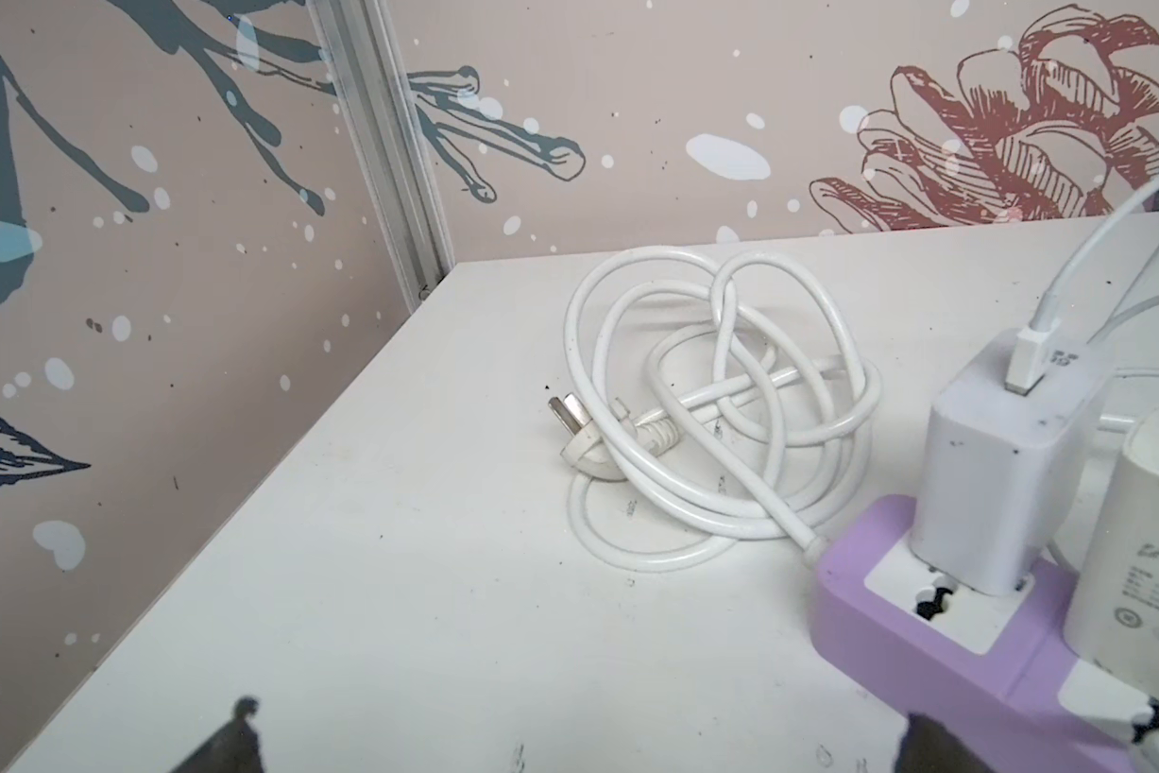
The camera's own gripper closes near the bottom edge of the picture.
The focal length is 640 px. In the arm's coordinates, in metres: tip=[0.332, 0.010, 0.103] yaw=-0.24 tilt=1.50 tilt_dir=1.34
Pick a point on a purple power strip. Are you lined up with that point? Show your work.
Purple power strip: at (945, 664)
Going straight down, the gripper lands: below the image
Error right in the image ≈ 0.088 m
Error up in the image ≈ 0.050 m
Image right, in the arm's axes = (cos(yaw), sin(yaw)) = (cos(-0.24), sin(-0.24)) = (0.971, -0.238)
Image up, in the arm's axes = (-sin(yaw), cos(yaw)) = (0.238, 0.971)
Move = error right × image right + error up × image up = 0.088 × (0.971, -0.238) + 0.050 × (0.238, 0.971) = (0.097, 0.028) m
Target = tip + move = (0.332, 0.010) + (0.097, 0.028) = (0.429, 0.038) m
Distance to move = √(0.097² + 0.028²) = 0.101 m
Lined up (within 0.02 m)? 0.101 ≥ 0.02, so no
